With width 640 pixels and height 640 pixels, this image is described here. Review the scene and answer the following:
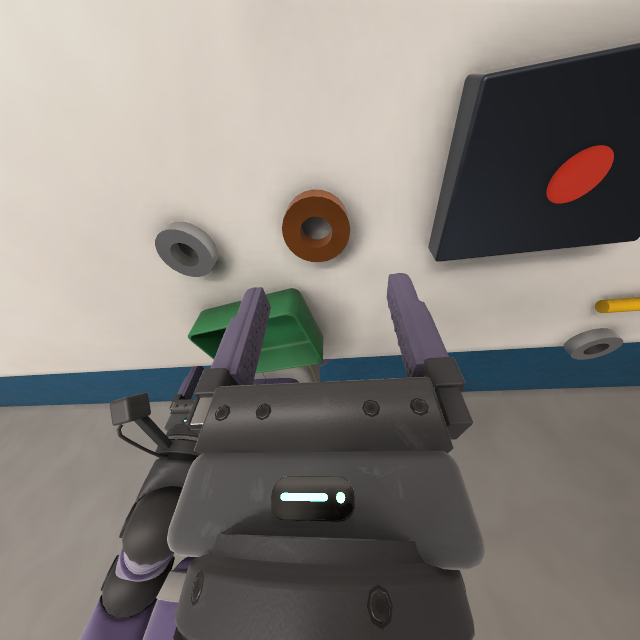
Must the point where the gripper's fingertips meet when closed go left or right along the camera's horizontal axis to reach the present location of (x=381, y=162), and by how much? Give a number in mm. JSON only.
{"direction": "right", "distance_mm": 33}

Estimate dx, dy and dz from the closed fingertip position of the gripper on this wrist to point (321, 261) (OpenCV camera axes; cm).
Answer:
(-0.2, -2.8, 3.9)

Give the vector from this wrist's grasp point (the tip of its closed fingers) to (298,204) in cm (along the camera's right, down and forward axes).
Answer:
(-1.6, -5.5, 1.0)

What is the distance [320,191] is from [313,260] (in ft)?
0.15

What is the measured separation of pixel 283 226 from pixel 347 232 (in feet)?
0.14

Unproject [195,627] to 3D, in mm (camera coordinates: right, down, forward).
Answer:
(-20, 50, 37)

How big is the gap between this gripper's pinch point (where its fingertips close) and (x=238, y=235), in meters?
0.09

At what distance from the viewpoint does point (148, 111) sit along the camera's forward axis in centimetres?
11.9

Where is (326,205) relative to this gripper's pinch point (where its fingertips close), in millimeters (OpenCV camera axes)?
(1, -54, 10)

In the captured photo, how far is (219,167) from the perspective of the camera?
0.14m

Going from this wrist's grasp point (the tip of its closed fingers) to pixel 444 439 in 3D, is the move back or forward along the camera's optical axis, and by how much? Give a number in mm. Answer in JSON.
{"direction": "back", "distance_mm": 74}

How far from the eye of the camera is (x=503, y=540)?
4.391 feet

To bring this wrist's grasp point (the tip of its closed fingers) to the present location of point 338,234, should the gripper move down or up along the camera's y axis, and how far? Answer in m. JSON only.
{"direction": "up", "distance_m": 0.042}

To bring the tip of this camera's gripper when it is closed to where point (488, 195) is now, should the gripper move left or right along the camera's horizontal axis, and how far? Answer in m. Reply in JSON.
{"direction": "right", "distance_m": 0.090}

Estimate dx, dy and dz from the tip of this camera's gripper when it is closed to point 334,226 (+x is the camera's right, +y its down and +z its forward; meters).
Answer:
(0.006, -0.045, 0.019)

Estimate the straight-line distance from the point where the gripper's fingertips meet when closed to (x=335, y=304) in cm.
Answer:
8.8

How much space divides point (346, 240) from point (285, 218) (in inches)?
1.70

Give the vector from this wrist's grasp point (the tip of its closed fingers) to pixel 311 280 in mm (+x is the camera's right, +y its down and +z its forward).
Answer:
(-11, -18, 67)

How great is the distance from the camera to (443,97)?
0.365 ft

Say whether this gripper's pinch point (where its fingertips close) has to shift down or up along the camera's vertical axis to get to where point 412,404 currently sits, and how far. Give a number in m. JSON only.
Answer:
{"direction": "down", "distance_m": 0.040}
